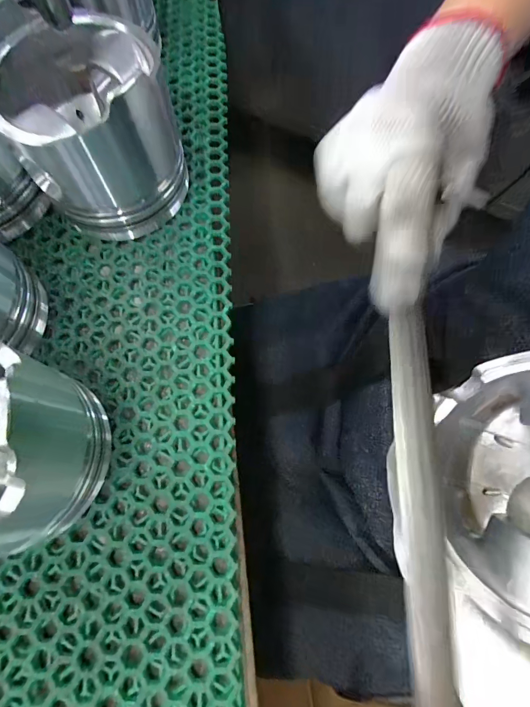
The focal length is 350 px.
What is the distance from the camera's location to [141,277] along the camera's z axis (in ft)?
0.738

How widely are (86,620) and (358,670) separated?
0.818 ft

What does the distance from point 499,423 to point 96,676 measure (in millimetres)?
222

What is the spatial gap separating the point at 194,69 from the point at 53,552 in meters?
0.348

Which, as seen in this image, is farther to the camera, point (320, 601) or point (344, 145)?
point (320, 601)

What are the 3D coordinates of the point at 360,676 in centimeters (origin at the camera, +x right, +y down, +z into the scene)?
(7.8, 26.7, 29.8)

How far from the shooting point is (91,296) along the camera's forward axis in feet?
0.723

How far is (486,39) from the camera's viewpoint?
0.186 metres

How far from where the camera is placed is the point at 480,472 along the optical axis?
17.1cm

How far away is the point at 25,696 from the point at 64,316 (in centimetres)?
19.0

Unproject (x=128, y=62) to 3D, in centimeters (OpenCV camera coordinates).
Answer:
(-7.3, -15.4, 18.4)

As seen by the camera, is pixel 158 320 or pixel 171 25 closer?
pixel 158 320

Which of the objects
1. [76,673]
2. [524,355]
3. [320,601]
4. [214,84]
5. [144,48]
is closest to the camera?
[524,355]

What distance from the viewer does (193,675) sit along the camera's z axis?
6.46 inches

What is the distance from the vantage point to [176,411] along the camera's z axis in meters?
0.200

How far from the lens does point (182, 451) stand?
0.194 m

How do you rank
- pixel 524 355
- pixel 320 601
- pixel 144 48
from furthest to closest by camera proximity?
pixel 320 601
pixel 144 48
pixel 524 355

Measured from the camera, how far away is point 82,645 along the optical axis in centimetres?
16.6

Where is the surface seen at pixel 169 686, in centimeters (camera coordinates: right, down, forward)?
(-4.4, 15.2, 16.2)

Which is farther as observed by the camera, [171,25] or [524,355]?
[171,25]

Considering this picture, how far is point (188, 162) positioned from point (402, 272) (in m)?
0.183

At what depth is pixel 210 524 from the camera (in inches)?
7.19

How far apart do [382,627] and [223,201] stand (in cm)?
35.4
